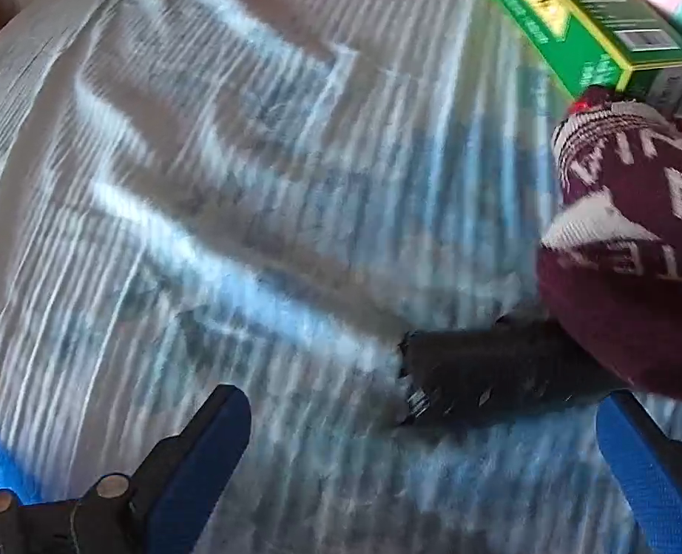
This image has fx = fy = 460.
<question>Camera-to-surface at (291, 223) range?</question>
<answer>20.0 cm</answer>
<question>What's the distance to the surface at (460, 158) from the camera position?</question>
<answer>20.1 cm</answer>
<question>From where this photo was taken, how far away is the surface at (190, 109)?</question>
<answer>24.5 cm</answer>
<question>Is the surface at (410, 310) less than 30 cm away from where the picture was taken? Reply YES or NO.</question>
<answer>YES</answer>
